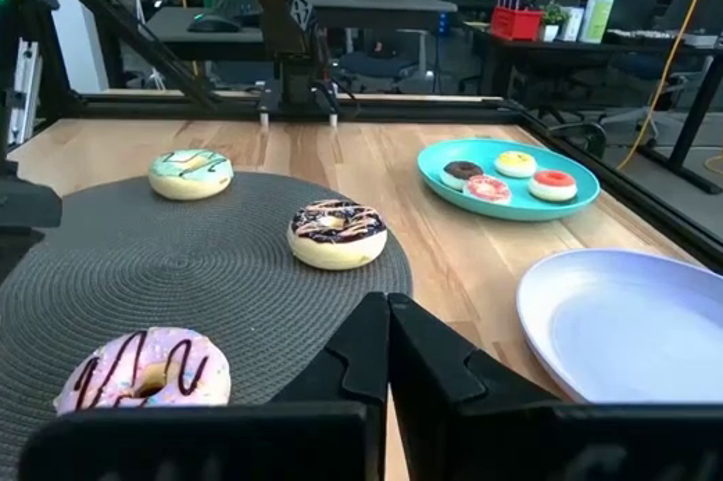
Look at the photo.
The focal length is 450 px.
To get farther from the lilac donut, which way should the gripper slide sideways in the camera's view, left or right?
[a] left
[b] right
[b] right
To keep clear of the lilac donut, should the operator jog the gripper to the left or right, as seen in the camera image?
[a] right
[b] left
[a] right
